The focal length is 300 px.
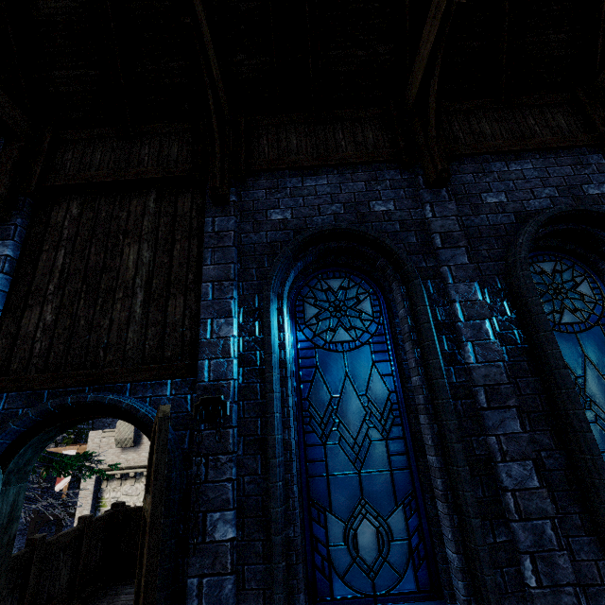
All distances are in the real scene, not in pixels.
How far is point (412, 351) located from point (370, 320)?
77 cm

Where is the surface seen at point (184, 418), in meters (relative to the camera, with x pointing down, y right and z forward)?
(1.28, -1.30, 3.35)

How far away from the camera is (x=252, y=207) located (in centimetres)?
425

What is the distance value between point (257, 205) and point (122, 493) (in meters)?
25.9

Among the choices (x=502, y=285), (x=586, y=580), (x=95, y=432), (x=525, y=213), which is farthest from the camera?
(x=95, y=432)

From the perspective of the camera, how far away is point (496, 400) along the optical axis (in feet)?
10.5

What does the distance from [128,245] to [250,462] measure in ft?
10.6

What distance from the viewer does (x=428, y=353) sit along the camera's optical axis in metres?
3.22

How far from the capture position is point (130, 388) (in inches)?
137

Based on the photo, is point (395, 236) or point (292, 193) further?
point (292, 193)

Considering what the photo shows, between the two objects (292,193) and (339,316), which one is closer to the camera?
(339,316)

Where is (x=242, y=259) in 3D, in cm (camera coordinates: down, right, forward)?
(-56, -78, 395)

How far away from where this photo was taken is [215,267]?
12.6ft

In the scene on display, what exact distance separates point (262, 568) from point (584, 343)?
4.53 metres

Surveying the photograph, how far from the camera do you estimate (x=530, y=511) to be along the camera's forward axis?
2824mm

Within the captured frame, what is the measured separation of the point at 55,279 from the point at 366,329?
4.15 meters

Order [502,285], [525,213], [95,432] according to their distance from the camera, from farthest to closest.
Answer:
[95,432] → [525,213] → [502,285]

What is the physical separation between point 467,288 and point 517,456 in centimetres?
182

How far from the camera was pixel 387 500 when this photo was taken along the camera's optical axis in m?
3.28

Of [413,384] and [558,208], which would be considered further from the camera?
[558,208]

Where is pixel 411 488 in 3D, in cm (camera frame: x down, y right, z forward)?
(204, 120, 332)

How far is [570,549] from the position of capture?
2770 mm

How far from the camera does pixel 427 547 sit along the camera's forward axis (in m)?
3.12
